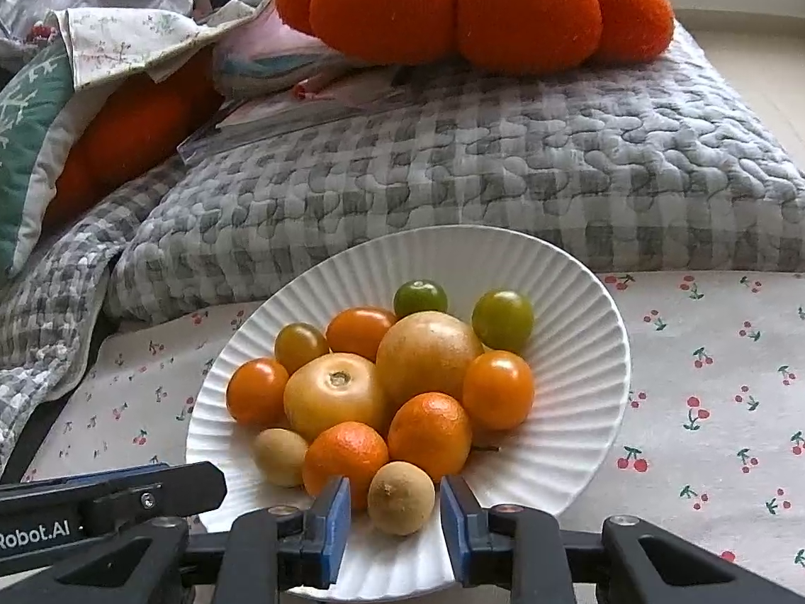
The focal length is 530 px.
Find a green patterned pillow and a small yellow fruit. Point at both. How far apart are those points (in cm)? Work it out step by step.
Green patterned pillow: pixel (20, 147), depth: about 41.3 cm
Small yellow fruit: pixel (402, 492), depth: about 18.7 cm
Gap across the image: about 47.7 cm
Depth gap = 41.3 - 18.7 = 22.6 cm
Straight-line distance = sqrt(gap across the image^2 + depth gap^2) = sqrt(47.7^2 + 22.6^2) = 52.8 cm
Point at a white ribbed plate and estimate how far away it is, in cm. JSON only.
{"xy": [543, 466], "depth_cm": 18.9}
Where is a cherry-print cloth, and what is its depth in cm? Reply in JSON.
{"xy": [791, 434], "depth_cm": 19.1}
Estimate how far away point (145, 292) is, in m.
0.40
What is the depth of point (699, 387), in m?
0.22
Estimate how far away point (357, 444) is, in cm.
20.4
